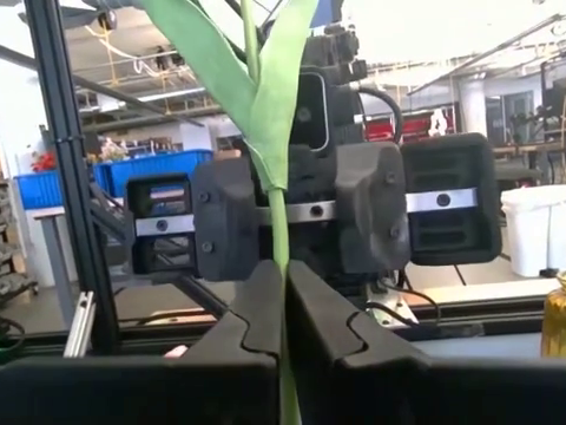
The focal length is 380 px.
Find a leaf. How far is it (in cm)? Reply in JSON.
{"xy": [179, 19], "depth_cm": 10.1}
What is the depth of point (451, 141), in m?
0.18
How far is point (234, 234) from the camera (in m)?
0.17
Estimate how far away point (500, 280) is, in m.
2.81
